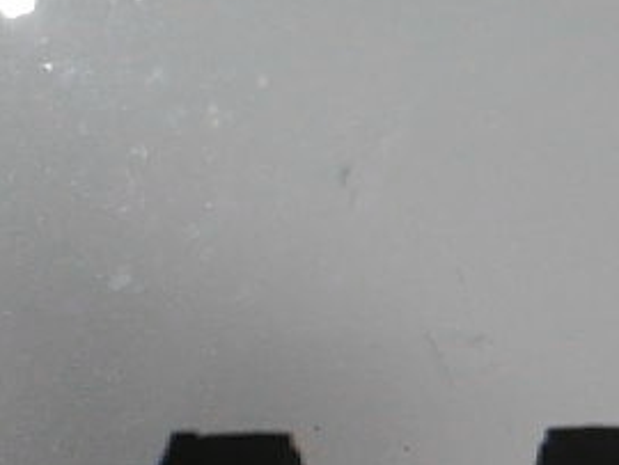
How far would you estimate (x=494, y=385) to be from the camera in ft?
1.024

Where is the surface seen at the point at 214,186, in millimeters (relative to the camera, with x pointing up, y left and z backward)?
(13, 28, -331)

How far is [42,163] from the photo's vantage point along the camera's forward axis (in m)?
0.332

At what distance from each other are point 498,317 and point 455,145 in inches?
2.16

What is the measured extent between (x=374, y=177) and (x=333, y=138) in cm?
1.7

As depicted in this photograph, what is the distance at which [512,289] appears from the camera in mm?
322

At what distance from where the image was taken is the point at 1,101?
33.8cm

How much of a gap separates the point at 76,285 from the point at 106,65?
0.227 feet

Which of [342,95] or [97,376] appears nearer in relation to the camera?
[97,376]

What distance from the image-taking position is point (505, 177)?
0.334 metres

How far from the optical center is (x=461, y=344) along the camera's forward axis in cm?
31.6

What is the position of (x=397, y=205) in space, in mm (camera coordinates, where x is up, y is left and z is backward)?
(8, -26, -330)

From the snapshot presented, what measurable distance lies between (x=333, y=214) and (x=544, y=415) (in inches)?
3.27

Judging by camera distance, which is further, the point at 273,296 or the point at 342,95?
the point at 342,95

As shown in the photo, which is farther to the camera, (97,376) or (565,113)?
(565,113)

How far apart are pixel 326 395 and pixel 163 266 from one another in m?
0.059

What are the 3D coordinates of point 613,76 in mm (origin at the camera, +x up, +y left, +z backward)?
(49, -95, -347)

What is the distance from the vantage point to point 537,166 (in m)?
0.336

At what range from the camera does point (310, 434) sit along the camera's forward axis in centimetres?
30.7

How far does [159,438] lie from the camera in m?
0.305

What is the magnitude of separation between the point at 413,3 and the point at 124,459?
16.3 centimetres
